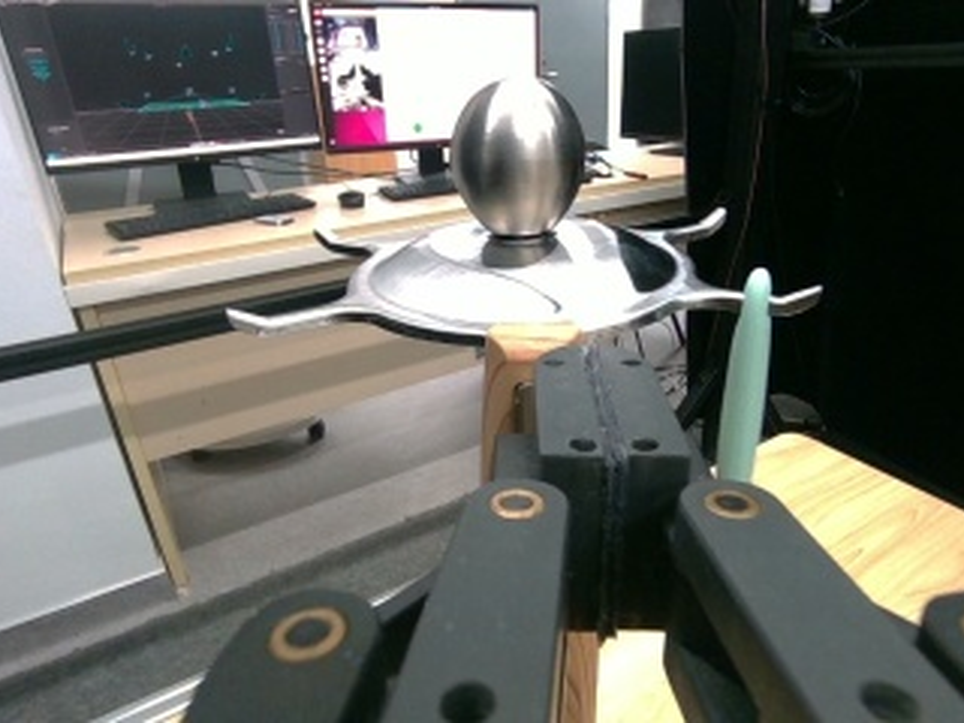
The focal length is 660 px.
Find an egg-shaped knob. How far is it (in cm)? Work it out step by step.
Pixel: (516, 140)
Opposite edges: (518, 76), (518, 239)
Span in pixels = 239 - 76 = 163 px
True span ≈ 3.7 cm
Distance = focal length * true span / span in pixels = 660 * 3.7 / 163 = 15.0 cm
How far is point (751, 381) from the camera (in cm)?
15.2
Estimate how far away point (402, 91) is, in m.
1.695
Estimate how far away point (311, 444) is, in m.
1.948
